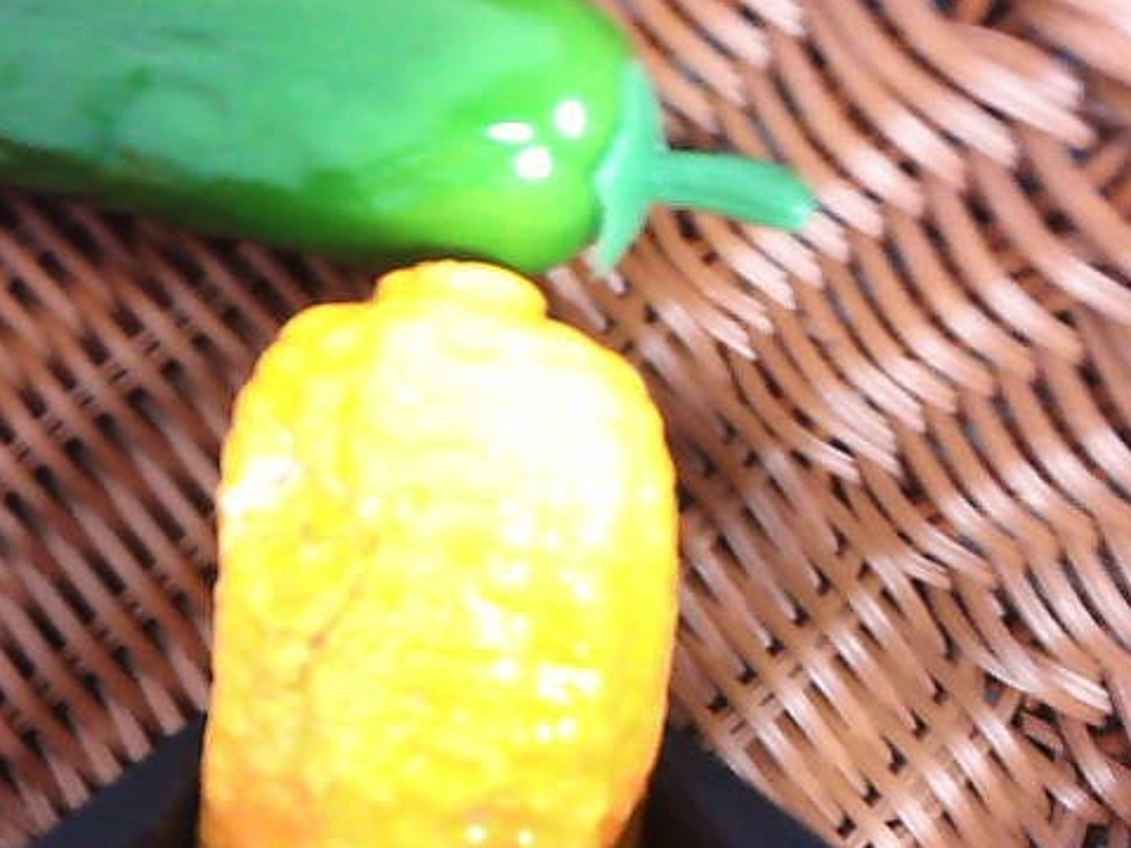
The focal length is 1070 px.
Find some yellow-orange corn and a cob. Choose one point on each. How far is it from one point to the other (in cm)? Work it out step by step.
Yellow-orange corn: pixel (442, 669), depth ≈ 8.6 cm
Cob: pixel (430, 775), depth ≈ 8.6 cm
Difference across the image ≈ 0.9 cm
Depth difference = 8.6 − 8.6 = 0.0 cm
Total distance = √(difference across the image² + depth difference²) = √(0.9² + 0.0²) = 0.9 cm
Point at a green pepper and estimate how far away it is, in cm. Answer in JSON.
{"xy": [173, 79], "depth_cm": 11.5}
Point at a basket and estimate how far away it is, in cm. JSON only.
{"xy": [879, 506], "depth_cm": 13.9}
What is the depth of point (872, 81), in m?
0.112
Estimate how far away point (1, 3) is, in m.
0.118
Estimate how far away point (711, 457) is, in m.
0.142
